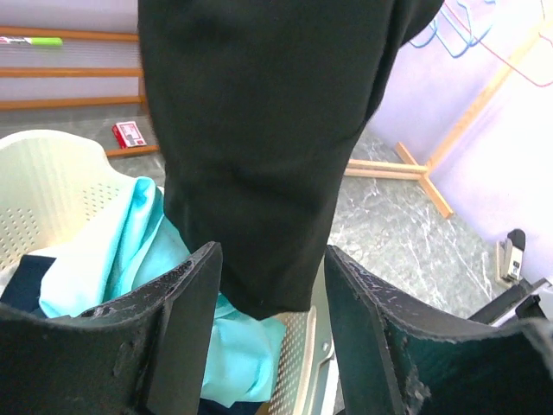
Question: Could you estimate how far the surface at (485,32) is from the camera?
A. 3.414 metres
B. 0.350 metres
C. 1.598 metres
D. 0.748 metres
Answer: D

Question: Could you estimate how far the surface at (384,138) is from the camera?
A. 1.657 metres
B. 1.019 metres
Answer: B

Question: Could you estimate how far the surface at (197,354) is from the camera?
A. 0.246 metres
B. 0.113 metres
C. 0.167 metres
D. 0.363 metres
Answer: B

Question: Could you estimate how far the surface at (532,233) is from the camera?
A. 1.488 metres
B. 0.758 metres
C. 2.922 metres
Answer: B

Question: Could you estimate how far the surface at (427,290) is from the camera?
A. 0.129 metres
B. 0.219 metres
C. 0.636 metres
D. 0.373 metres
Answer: C

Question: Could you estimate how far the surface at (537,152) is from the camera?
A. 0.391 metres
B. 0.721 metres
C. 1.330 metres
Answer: B

